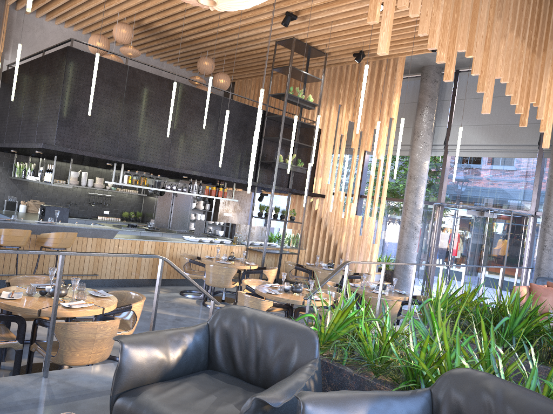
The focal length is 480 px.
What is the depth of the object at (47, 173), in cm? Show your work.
Endpoints: (50, 164), (47, 182)
True span ~ 37.6 cm
Apparent span = sqrt((50 - 47)**2 + (182 - 164)**2) = 18 px
Depth = focal length * true span / apparent span = 480 * 37.6 / 18 = 1002.7 cm
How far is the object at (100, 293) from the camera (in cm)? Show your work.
Endpoints: (89, 293), (113, 295)
True span ~ 23.9 cm
Apparent span = sqrt((113 - 89)**2 + (295 - 293)**2) = 24 px
Depth = focal length * true span / apparent span = 480 * 23.9 / 24 = 478.0 cm
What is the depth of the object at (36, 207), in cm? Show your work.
Endpoints: (26, 203), (44, 203)
True span ~ 45.3 cm
Apparent span = 44 - 26 = 18 px
Depth = focal length * true span / apparent span = 480 * 45.3 / 18 = 1208.0 cm
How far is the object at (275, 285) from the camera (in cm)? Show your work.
Endpoints: (265, 285), (283, 285)
True span ~ 26.5 cm
Apparent span = 283 - 265 = 18 px
Depth = focal length * true span / apparent span = 480 * 26.5 / 18 = 706.7 cm
